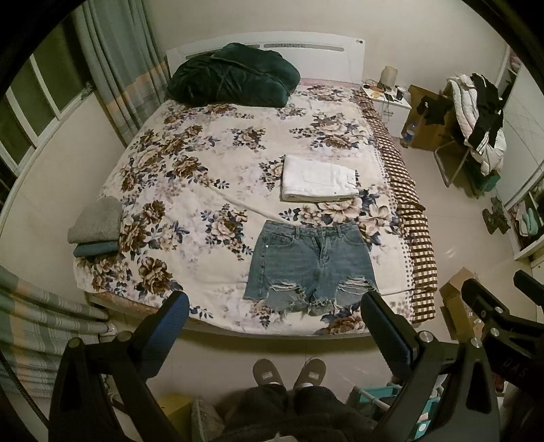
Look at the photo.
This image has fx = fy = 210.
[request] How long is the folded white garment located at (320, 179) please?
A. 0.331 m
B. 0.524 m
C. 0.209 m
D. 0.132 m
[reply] A
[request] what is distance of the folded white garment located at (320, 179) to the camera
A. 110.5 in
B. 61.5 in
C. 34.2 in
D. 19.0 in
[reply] C
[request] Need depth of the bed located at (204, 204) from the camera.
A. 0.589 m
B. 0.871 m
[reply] B
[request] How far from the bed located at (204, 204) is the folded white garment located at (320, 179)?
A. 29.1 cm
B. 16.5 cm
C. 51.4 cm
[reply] C
